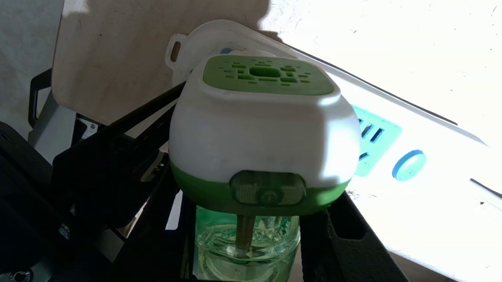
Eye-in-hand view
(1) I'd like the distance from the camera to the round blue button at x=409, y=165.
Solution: ~156 mm
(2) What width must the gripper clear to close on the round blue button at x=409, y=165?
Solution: ~20 mm
